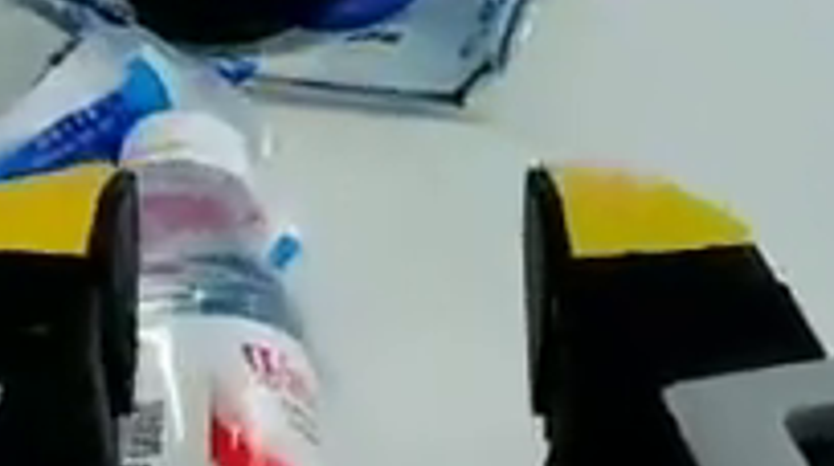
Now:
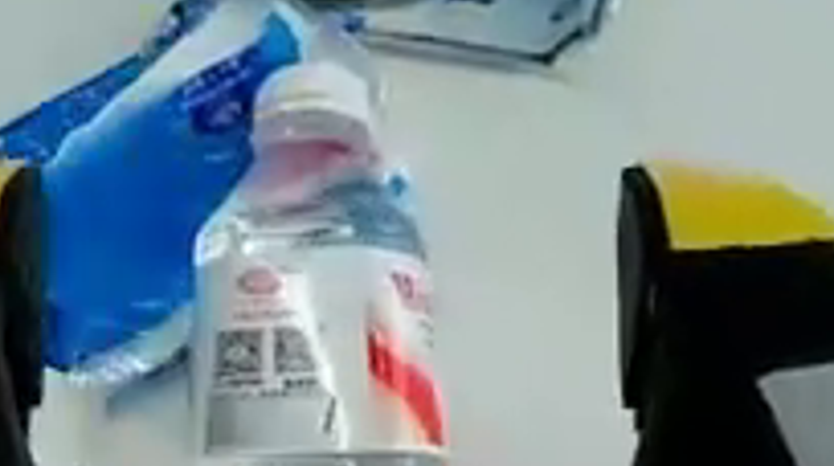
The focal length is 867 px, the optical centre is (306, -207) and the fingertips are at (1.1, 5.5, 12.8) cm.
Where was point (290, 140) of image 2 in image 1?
[160, 193]
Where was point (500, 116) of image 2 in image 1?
[402, 161]
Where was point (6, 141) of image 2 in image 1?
out of view
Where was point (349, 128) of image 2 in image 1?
[222, 182]
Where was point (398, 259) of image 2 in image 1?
[256, 329]
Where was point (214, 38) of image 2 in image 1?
[74, 87]
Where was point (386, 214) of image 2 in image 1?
[249, 279]
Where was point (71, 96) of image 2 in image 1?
out of view
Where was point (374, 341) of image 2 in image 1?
[219, 425]
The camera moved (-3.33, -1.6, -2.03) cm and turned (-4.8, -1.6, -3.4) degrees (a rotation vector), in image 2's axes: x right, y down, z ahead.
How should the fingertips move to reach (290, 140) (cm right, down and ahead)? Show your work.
In image 1: (160, 193)
Lens distortion: too large to triangulate
Depth by eye ≈ 21.8 cm
Right of the camera ≈ -0.4 cm
Down from the camera ≈ 9.3 cm
From the fingertips = (right, down, depth) − fingertips = (-0.4, 9.3, 21.8) − (1.1, 5.5, 12.8) = (-1.5, 3.8, 9.0) cm
If I closed now, would that point be between the fingertips? no
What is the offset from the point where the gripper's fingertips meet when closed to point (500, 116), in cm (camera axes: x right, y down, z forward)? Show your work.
In image 1: (402, 161)
Lens distortion: too large to triangulate
Depth by eye ≈ 25.8 cm
Right of the camera ≈ 6.2 cm
Down from the camera ≈ 10.3 cm
From the fingertips = (right, down, depth) − fingertips = (6.2, 10.3, 25.8) − (1.1, 5.5, 12.8) = (5.1, 4.8, 13.0) cm
If I closed now, would that point be between the fingertips? no
